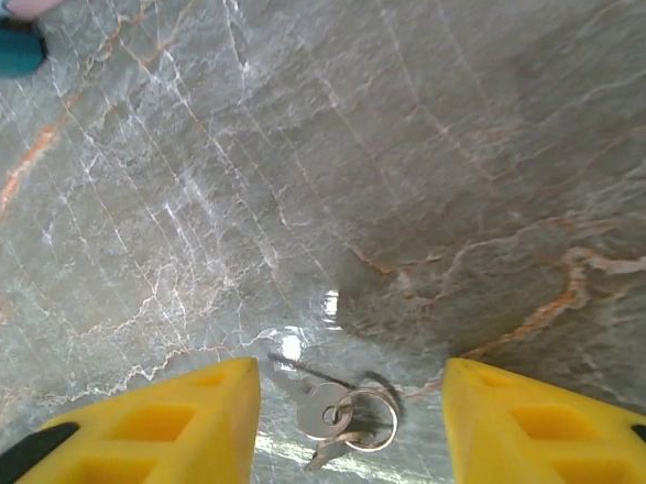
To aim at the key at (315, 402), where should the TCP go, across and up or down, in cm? left 1.0 centimetres and down 2.1 centimetres
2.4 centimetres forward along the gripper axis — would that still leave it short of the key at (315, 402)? nope
